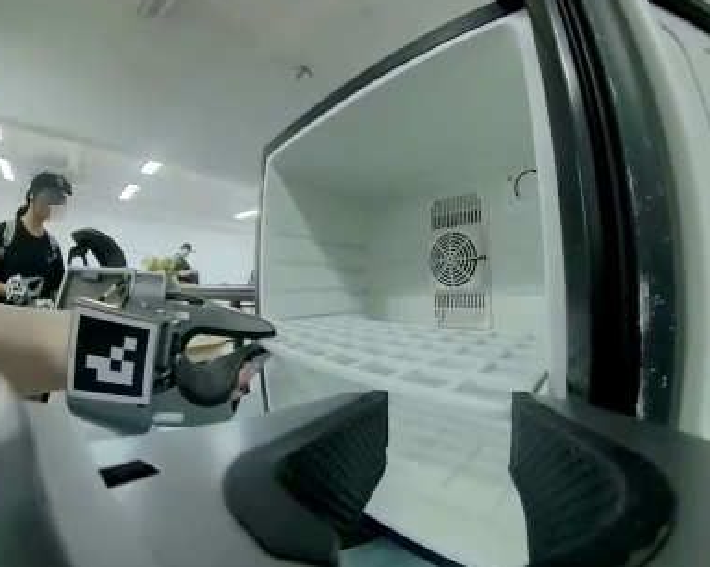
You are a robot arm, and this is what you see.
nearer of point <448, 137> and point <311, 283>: point <448, 137>
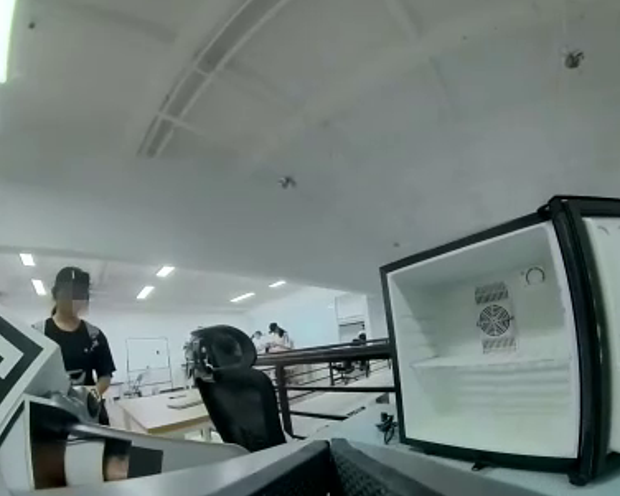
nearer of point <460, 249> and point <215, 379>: point <460, 249>
